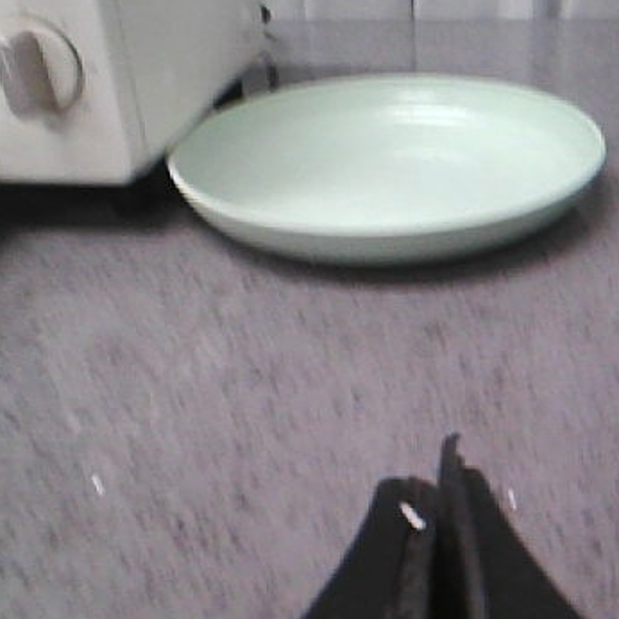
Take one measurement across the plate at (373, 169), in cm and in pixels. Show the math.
True span ≈ 18.2 cm
Opposite edges: (169, 169), (598, 169)
Apparent span = 598 - 169 = 429 px
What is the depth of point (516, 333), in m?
0.311
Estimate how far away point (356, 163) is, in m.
0.445
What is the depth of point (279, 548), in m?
0.227
